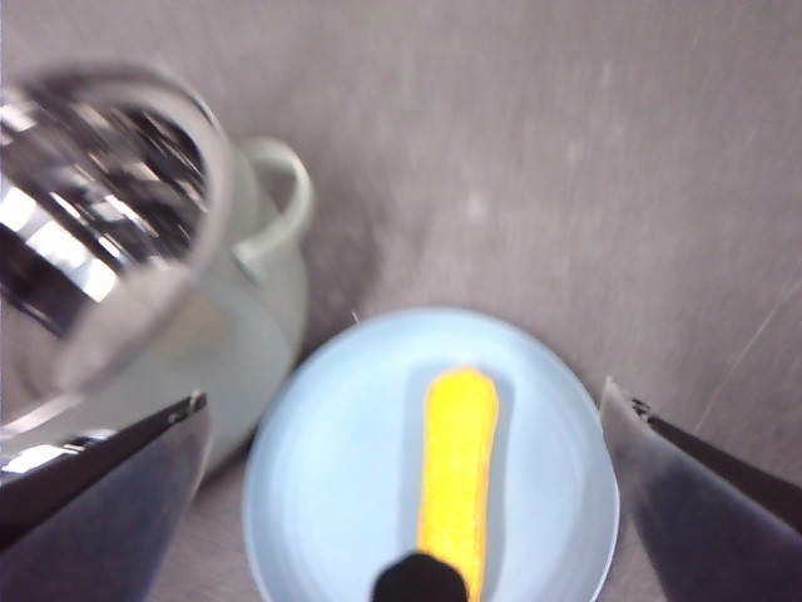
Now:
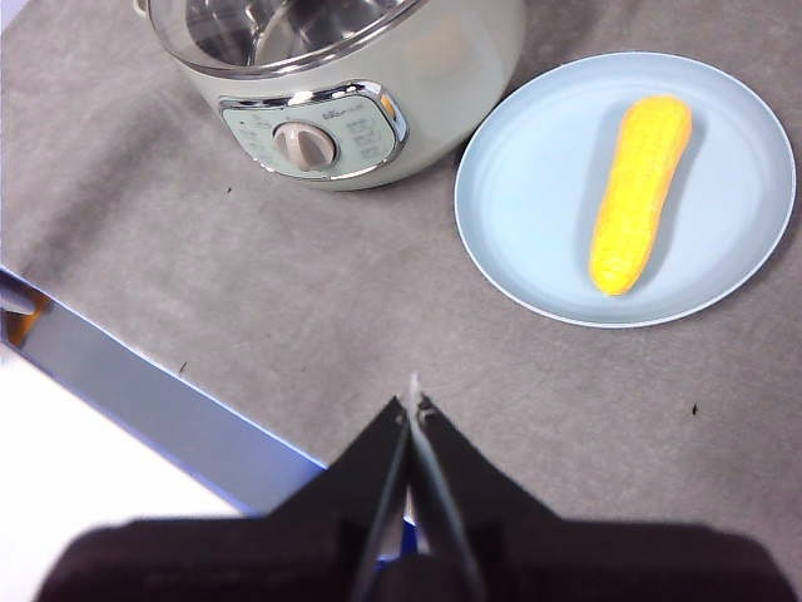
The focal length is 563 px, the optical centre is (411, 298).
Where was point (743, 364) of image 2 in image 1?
out of view
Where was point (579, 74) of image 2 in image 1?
[373, 337]
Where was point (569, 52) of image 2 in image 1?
[361, 301]
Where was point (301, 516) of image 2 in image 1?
on the gripper
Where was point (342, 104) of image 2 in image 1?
hidden
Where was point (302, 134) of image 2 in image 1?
hidden
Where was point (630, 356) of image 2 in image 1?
out of view
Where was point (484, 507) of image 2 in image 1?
on the gripper
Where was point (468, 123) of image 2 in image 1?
[251, 420]
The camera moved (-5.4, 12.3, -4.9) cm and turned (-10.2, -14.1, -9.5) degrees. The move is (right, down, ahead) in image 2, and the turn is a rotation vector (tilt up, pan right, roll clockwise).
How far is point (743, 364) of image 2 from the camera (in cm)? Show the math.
Match in image 1: out of view, so can't triangulate
Depth ≈ 31.5 cm
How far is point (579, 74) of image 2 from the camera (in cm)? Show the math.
Match in image 1: (373, 337)
Lens distortion: small
With the camera's turn undone = (373, 337) rotated by (10.2, 14.1, 9.5) degrees = (515, 241)
Shift in y = 241 − 74 = 167 px
Pixels from centre = 241 − 298 = -57 px
Depth = (focal length × move down − pixels from centre × move ahead) / shift = (563 × 12.3 − (-57) × (-4.9)) / 167 = (6924.9 − 279.3) / 167 = 6645.6 / 167 = 39.8 cm
